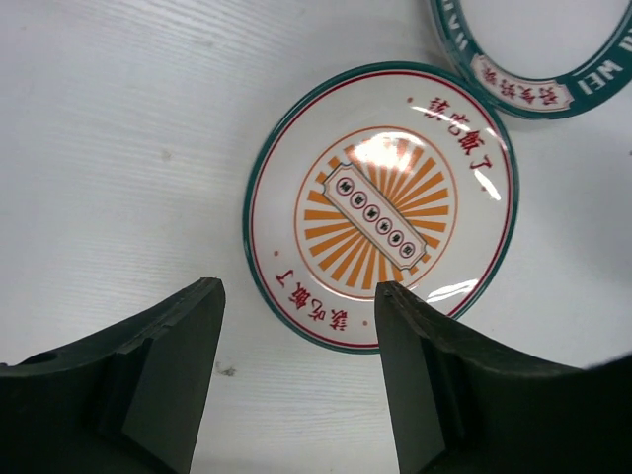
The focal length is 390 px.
**How far the fingers are from the racked sunburst plate seen at [385, 178]?**
141 mm

